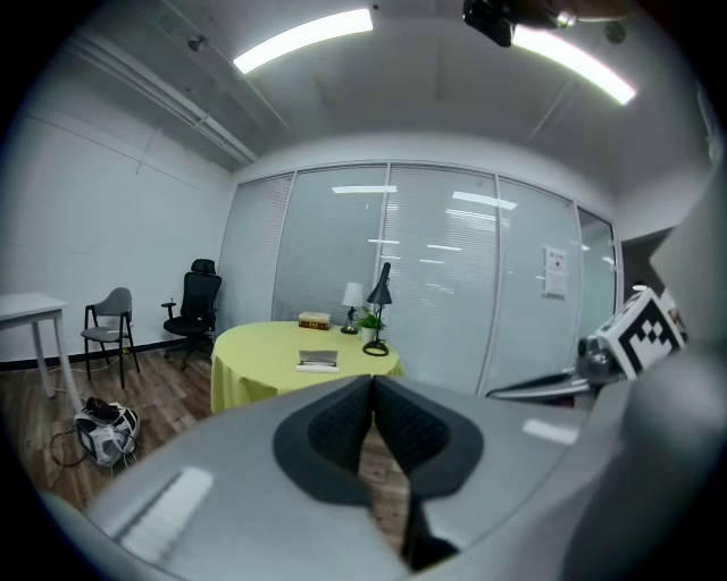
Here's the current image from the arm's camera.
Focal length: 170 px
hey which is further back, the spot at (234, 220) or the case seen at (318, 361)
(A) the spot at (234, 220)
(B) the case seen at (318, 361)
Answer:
A
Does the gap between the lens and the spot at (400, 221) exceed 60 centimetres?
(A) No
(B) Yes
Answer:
B
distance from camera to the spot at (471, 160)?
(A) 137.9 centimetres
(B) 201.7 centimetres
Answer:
A
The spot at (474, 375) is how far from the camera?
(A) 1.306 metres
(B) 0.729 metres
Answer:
A
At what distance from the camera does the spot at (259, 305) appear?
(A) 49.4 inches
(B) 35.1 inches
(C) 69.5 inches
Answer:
C
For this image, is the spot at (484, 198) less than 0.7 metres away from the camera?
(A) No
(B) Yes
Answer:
A
